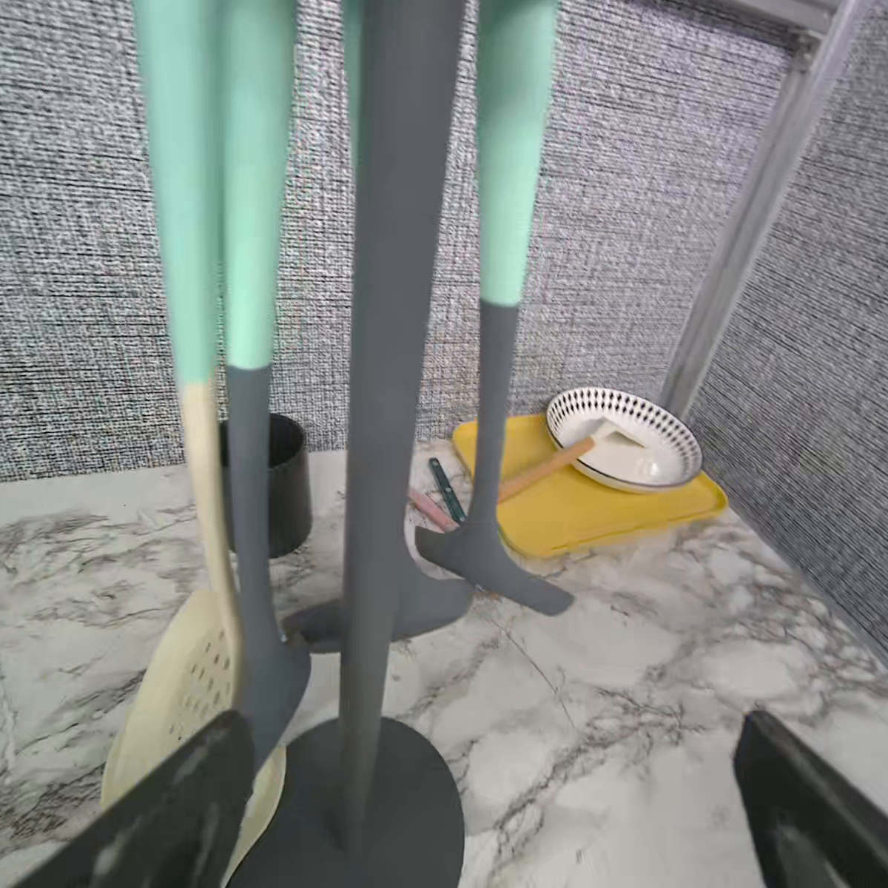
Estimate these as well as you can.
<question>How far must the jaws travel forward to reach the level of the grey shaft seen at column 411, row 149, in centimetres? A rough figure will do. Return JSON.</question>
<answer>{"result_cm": 5}</answer>
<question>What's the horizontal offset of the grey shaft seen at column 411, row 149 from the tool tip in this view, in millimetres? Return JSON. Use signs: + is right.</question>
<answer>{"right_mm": -14}</answer>
